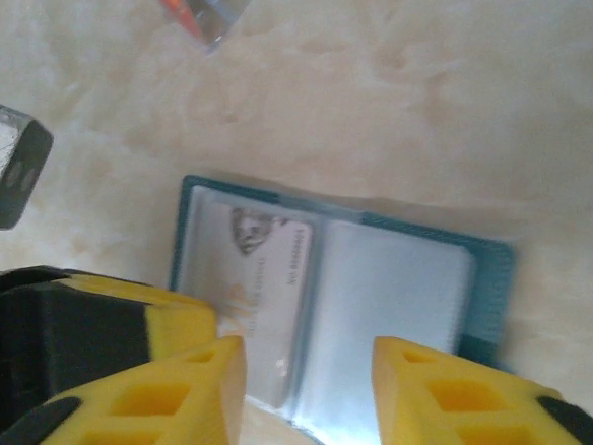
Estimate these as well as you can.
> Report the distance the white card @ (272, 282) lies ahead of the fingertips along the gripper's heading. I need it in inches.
3.1 in forward.
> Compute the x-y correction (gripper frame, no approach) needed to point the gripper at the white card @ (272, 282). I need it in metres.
It's 0.016 m to the left and 0.037 m down in the gripper's frame.
